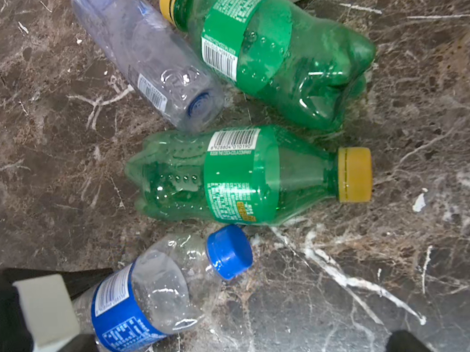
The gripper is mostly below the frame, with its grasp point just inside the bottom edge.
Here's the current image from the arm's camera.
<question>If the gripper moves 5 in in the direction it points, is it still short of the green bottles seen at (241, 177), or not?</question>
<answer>No</answer>
